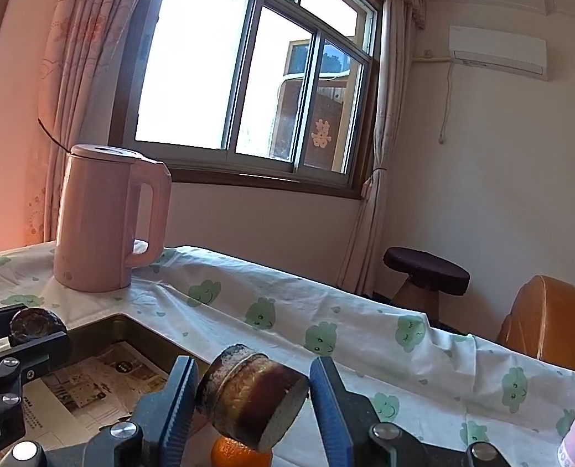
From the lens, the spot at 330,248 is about 2333 millimetres away.
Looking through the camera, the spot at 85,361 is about 296 millimetres away.
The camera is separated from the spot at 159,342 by 311 millimetres.
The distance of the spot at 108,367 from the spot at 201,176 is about 1202 millimetres.
